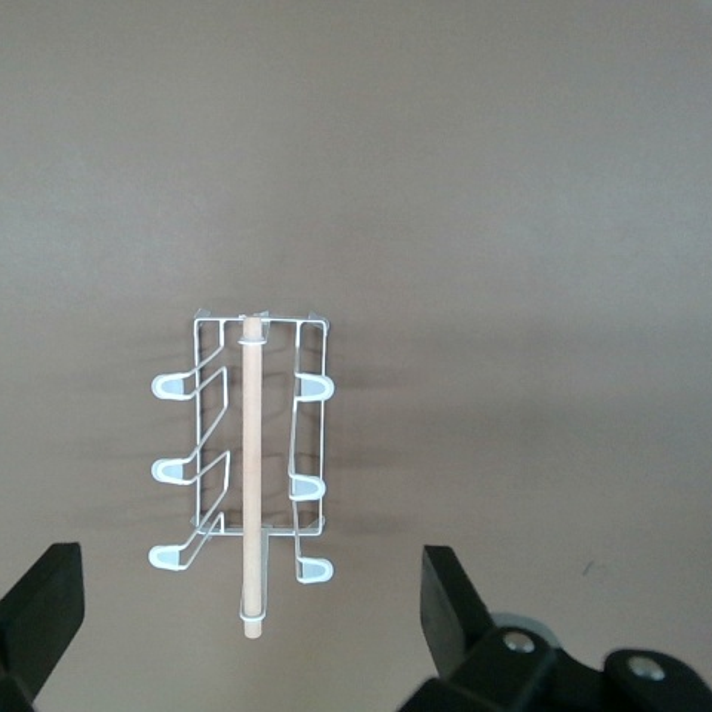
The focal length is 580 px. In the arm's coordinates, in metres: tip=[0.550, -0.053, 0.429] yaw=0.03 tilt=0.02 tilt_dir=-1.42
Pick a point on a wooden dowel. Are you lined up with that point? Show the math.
Wooden dowel: at (251, 381)
Going straight down, the gripper lands at: (277, 378)
Offset right in the image ≈ -0.015 m
Offset up in the image ≈ 0.022 m
Image right, in the arm's axes = (cos(yaw), sin(yaw)) = (cos(0.03), sin(0.03)) = (1.000, 0.030)
Image up, in the arm's axes = (-sin(yaw), cos(yaw)) = (-0.030, 1.000)
Move = offset right · image right + offset up · image up = -0.015 · (1.000, 0.030) + 0.022 · (-0.030, 1.000) = (-0.016, 0.022) m
New position = tip + move = (0.550, -0.053) + (-0.016, 0.022) = (0.534, -0.031) m
Distance to move = √((-0.016)² + 0.022²) = 0.027 m
Lined up (within 0.02 m)? 0.027 ≥ 0.02, so no
